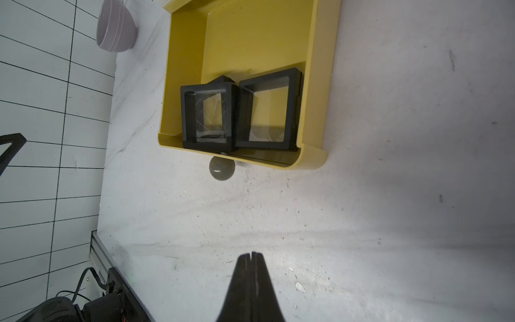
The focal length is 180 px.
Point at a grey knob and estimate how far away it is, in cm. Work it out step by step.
Location: (221, 168)
Opposite edges: (208, 166), (234, 172)
Apparent size = sqrt((234 - 208)^2 + (172 - 166)^2) = 27 px
Real size ≈ 2.8 cm
Distance = focal length * real size / apparent size = 180 * 2.8 / 27 = 18.7 cm
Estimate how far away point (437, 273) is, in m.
0.12
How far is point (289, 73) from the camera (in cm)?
16.3
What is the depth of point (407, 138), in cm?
13.1
